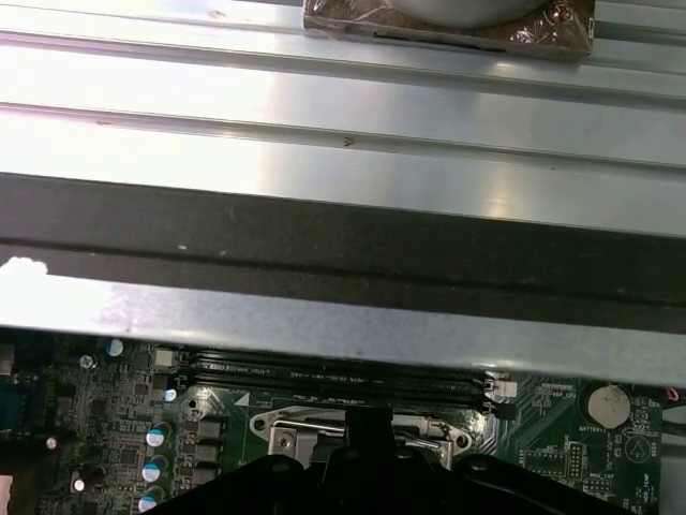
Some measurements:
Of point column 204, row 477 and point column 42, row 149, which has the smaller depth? Point column 204, row 477
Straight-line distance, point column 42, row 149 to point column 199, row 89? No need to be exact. 0.09 meters
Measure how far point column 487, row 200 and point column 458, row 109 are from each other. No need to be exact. 0.05 meters
